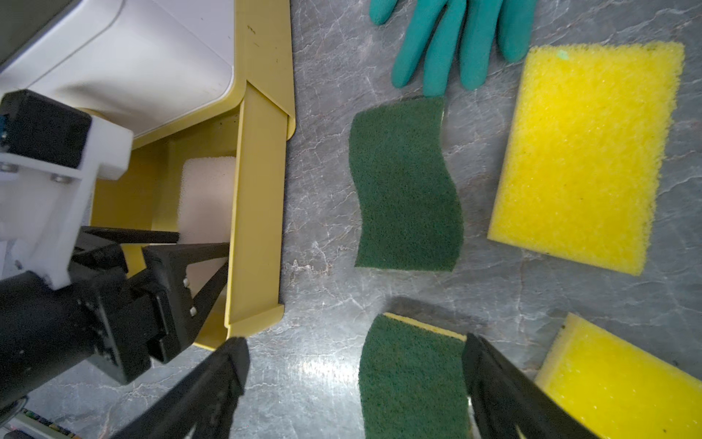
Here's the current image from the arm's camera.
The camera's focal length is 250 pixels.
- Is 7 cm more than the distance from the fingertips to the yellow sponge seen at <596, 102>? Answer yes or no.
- no
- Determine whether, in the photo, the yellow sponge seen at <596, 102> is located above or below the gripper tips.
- above
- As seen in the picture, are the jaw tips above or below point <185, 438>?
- above
